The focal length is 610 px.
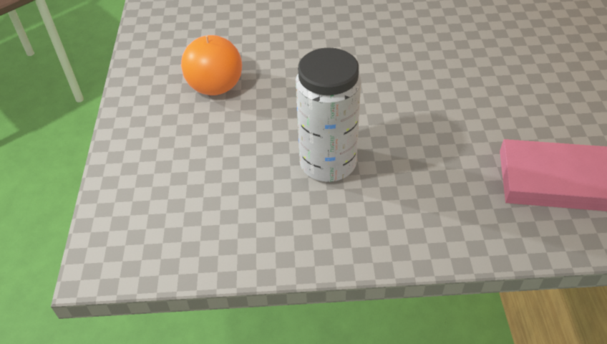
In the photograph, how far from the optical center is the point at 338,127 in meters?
0.656

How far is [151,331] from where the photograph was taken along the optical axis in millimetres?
1623

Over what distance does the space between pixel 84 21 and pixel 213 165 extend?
2.072 m

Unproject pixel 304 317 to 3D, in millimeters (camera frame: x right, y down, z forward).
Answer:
(3, 386, 1638)

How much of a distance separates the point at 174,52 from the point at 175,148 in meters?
0.195

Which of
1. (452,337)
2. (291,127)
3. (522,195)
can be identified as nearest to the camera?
(522,195)

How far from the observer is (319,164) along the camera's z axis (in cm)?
70.0

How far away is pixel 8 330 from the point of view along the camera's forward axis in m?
1.636

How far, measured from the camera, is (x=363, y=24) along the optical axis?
3.053 feet

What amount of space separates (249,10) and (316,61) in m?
0.366

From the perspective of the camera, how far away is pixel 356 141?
2.292ft

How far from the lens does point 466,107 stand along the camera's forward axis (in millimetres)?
805

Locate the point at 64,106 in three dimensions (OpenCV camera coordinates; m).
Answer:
(-0.860, -0.236, 2.214)

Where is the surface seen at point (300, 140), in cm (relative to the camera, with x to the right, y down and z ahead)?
(-0.4, -3.6, 70.0)

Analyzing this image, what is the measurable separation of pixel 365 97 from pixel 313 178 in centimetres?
16.2

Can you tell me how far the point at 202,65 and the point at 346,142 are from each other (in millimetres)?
227

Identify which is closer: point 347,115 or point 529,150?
point 347,115

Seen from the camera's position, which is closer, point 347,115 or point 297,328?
point 347,115

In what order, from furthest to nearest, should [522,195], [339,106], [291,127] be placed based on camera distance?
[291,127]
[522,195]
[339,106]

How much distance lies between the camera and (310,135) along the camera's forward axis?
0.671 meters

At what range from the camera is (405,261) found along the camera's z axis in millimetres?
652

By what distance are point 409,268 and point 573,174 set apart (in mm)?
222
